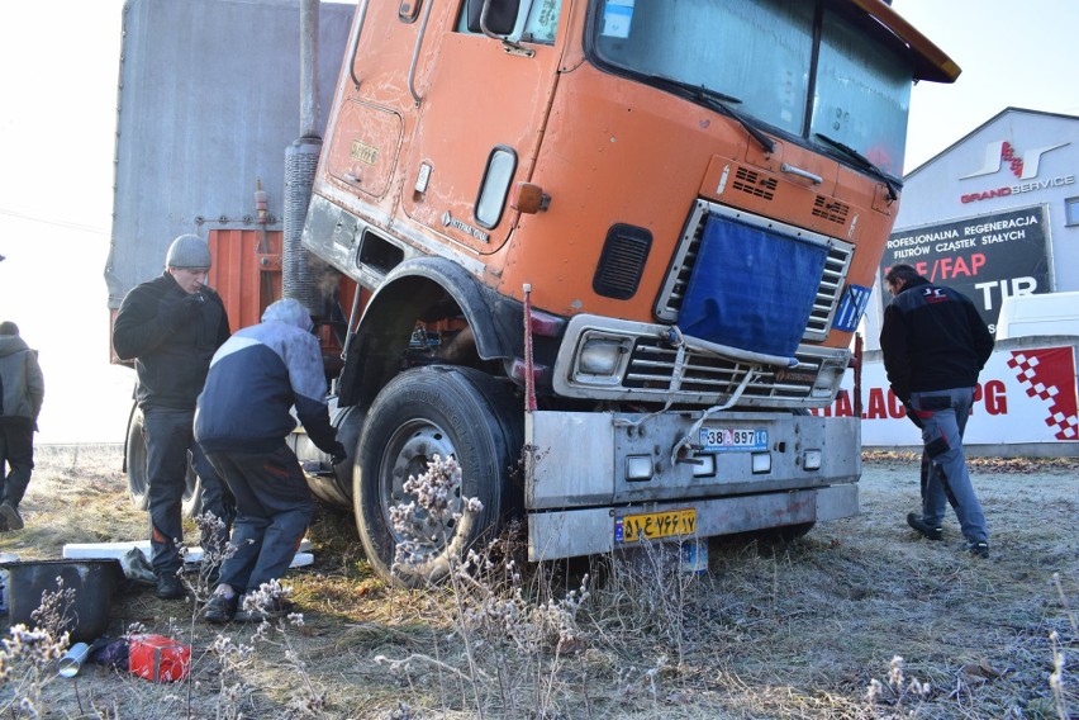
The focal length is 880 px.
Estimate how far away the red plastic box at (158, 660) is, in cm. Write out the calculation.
Endpoints: (128, 658), (189, 658)
Real span ≈ 22.7 cm
Span in the image = 189 - 128 = 61 px
Distance from the camera = focal length × real span / span in the image = 880 × 22.7 / 61 = 327.5 cm
